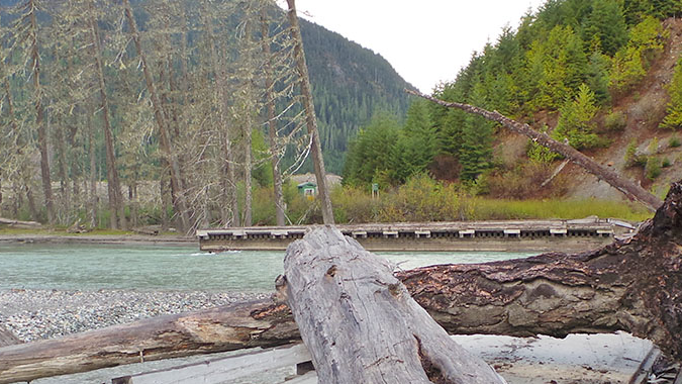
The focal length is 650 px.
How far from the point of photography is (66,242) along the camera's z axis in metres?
28.6

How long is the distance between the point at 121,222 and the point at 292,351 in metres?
29.3

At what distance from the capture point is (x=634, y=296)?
3425mm

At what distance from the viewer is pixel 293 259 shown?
4.25 m

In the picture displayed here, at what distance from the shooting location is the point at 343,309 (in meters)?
2.92

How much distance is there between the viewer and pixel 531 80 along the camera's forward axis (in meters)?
38.0

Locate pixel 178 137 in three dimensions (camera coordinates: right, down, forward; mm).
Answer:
(-7669, -2534, 31120)

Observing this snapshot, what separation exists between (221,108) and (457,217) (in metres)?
10.9

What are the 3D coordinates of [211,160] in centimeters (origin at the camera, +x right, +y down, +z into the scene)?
(-522, -127, 2658)

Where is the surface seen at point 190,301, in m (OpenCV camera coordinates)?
(-2.66, 1.95, 11.59)

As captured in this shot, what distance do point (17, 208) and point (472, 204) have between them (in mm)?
27857

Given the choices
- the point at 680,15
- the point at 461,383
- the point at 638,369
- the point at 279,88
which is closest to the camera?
the point at 461,383

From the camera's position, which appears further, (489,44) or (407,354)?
(489,44)

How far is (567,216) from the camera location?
88.1 feet

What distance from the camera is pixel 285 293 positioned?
407 cm

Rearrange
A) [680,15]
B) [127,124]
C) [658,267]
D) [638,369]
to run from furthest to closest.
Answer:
[680,15] > [127,124] > [638,369] > [658,267]

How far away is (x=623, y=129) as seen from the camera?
117ft

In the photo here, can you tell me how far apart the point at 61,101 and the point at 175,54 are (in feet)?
23.5

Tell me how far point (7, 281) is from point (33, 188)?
2399 centimetres

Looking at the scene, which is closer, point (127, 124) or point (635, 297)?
point (635, 297)

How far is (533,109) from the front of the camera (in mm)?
37515

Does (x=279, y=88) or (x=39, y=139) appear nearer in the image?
(x=279, y=88)

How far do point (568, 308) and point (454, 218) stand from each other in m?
23.9
